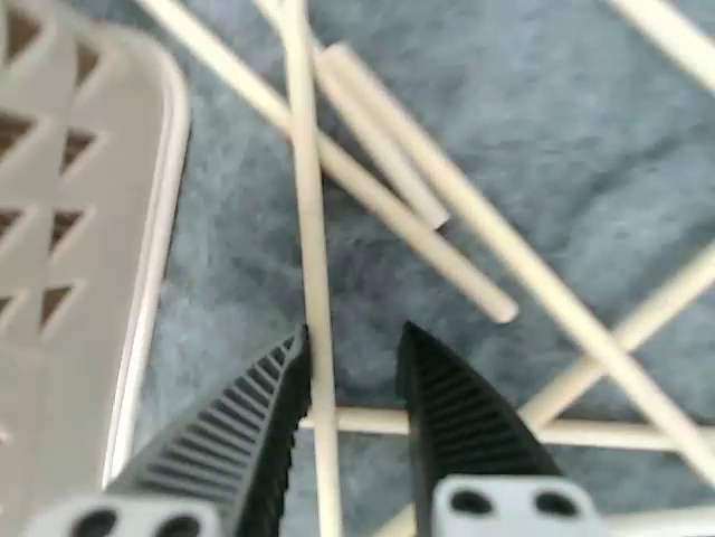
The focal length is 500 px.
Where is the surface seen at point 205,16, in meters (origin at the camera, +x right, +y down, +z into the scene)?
(-0.038, -0.064, 0.128)

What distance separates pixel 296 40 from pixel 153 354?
9.1 cm

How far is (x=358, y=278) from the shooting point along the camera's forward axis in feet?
0.420

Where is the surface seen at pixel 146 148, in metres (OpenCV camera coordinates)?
(-0.053, -0.031, 0.128)

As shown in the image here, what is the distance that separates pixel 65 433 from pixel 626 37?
0.169m

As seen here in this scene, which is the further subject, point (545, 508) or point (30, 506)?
point (30, 506)

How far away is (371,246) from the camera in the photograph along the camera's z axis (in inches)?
4.99

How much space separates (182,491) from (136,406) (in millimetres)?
74

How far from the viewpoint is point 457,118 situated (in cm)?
12.0

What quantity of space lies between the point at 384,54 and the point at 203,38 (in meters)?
0.046

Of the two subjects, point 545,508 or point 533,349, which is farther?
point 533,349

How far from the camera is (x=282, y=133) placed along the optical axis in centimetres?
12.7

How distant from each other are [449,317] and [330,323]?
3.0 cm

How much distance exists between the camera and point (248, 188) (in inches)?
5.13

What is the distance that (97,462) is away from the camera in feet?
0.482

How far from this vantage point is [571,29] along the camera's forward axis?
0.373ft

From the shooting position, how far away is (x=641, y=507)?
12.1 centimetres

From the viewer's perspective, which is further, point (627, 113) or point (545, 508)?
point (627, 113)

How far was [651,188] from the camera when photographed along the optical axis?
114 mm

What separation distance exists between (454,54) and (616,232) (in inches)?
2.20

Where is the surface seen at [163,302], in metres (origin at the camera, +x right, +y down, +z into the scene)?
(-0.053, 0.009, 0.138)
